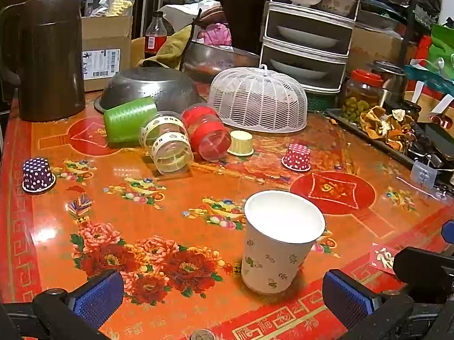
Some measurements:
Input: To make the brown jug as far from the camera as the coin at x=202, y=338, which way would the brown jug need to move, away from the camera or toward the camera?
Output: Toward the camera.
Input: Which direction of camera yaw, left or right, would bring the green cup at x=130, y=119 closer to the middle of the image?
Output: Left.
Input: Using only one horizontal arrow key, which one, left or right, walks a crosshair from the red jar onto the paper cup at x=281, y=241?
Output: Right.
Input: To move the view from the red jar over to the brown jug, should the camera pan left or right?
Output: Left.
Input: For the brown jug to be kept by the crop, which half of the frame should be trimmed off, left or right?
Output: Right.
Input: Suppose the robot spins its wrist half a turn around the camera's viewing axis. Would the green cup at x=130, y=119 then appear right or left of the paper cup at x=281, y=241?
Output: Right.
